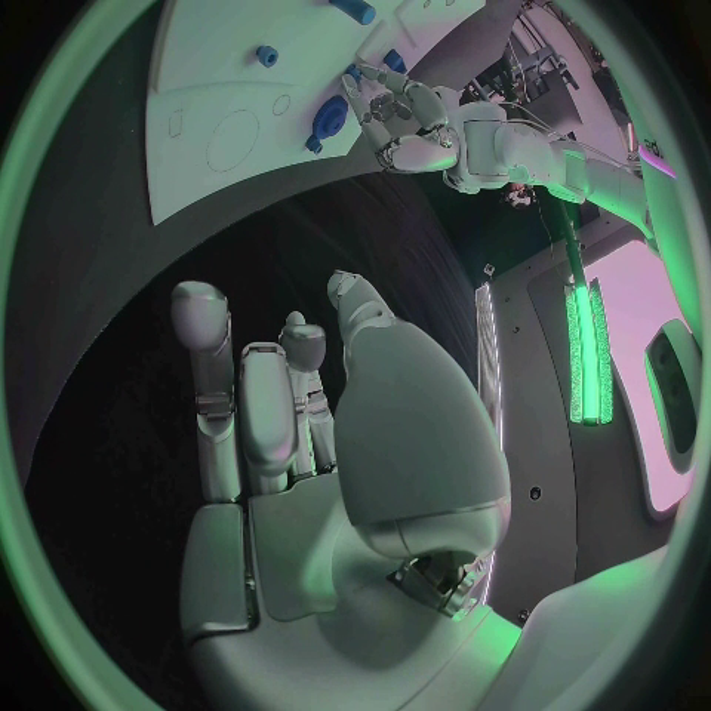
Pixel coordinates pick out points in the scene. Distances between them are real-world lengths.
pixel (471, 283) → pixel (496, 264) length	49 centimeters
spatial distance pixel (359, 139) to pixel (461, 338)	191 centimeters
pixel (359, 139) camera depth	35 centimeters
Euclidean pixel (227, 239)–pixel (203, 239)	4 centimeters
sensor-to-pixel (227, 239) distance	25 centimeters
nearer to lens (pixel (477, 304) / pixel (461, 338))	pixel (461, 338)
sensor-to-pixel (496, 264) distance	246 centimeters
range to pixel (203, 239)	21 centimeters
